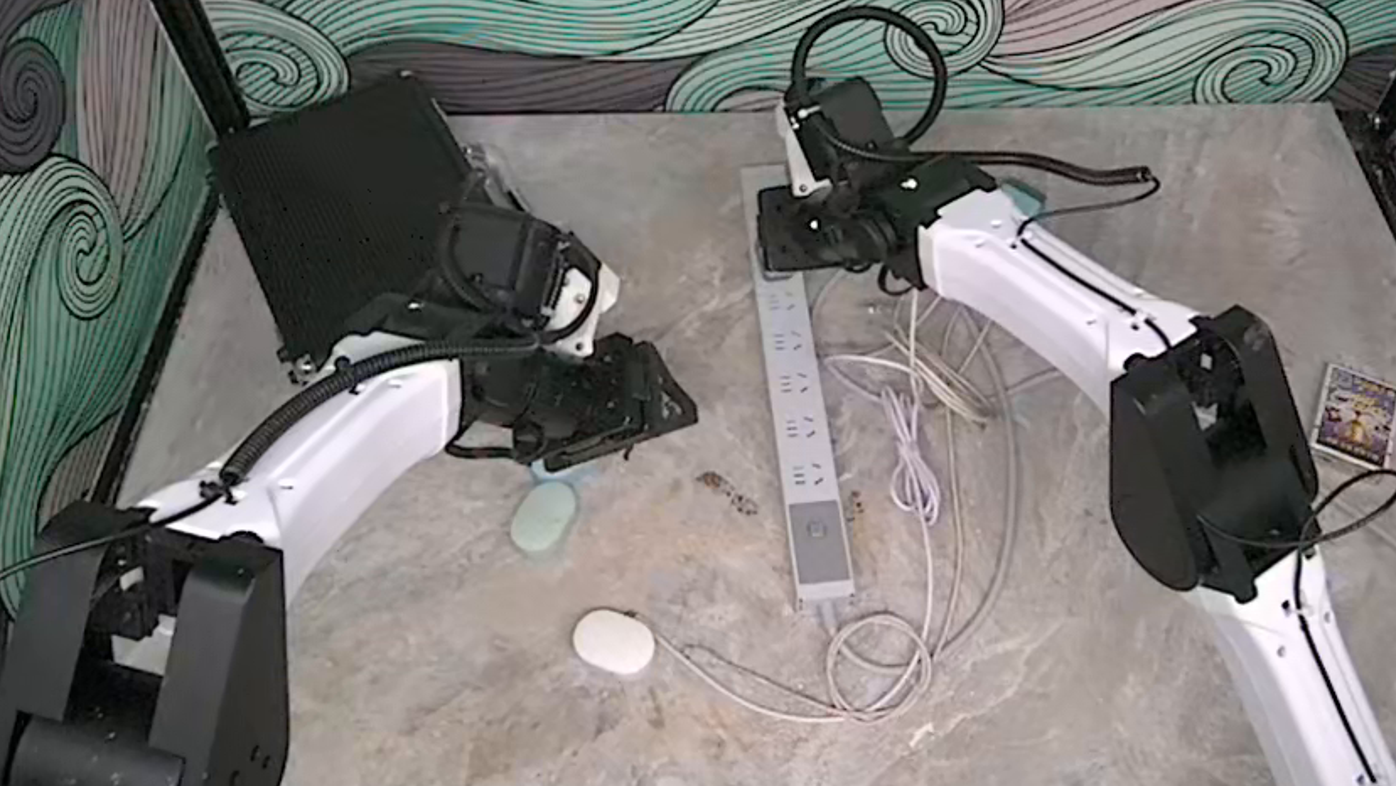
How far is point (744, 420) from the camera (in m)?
1.015
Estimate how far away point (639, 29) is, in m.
1.187
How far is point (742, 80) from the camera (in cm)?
123.3
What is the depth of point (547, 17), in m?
1.205
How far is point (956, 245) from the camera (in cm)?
73.4
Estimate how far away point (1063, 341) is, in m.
0.674
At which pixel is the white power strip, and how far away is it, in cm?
(818, 506), 93.4 cm
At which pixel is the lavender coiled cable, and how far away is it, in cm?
(914, 483), 95.2 cm
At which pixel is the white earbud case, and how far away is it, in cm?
(614, 640), 87.6 cm
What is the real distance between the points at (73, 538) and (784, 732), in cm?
53.4
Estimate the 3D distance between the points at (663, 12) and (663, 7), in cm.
0.5
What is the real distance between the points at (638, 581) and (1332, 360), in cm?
61.0
